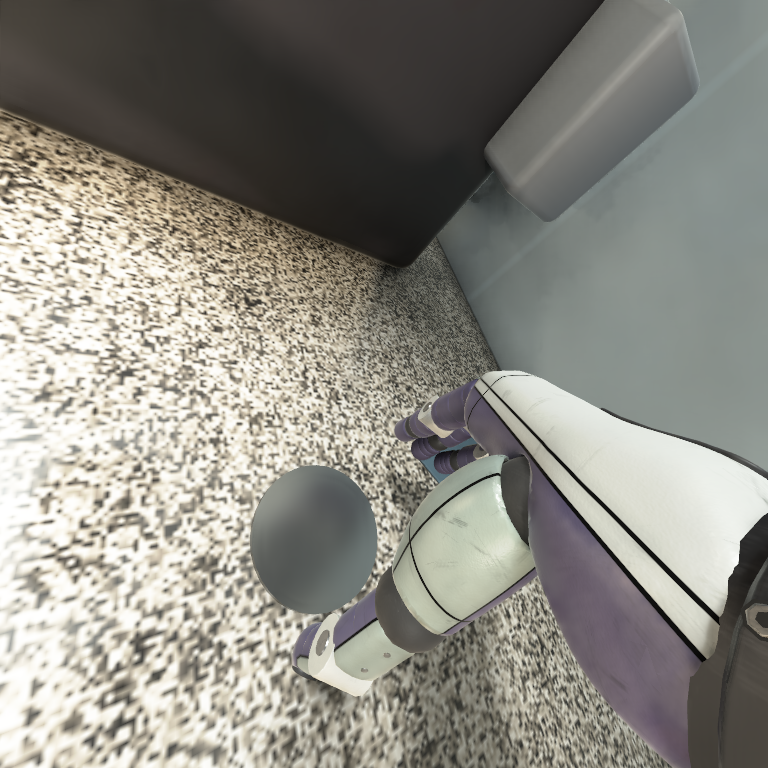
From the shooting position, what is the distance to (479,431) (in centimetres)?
10.7

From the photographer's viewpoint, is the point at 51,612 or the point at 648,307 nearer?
the point at 51,612

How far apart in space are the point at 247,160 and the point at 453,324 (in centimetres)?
28.5

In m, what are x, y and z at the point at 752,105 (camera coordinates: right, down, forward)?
(0.315, -0.238, 0.285)

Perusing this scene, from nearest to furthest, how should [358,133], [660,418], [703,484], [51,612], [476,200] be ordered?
1. [703,484]
2. [51,612]
3. [358,133]
4. [660,418]
5. [476,200]

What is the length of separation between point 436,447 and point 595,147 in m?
0.270

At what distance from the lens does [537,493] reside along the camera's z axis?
0.221 feet

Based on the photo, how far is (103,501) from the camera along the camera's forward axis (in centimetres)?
14.8

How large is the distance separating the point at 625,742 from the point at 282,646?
0.295 m

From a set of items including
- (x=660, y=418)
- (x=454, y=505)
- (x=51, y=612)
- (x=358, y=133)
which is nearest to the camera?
(x=454, y=505)

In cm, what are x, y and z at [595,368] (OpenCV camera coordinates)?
(22.9, -1.7, 36.2)

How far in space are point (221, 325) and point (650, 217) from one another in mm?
413

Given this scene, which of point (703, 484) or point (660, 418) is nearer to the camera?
point (703, 484)

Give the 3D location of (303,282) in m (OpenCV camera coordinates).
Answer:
(-0.073, -0.092, 0.303)

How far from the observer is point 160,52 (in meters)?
0.198

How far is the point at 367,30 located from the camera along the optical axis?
0.213 metres

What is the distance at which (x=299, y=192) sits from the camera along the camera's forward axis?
293mm

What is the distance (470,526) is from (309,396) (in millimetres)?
184

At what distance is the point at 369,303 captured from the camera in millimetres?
349

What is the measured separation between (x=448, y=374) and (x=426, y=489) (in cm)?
14.7

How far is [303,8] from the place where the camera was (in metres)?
0.198

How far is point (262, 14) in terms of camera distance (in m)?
0.195

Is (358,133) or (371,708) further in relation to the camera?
(358,133)
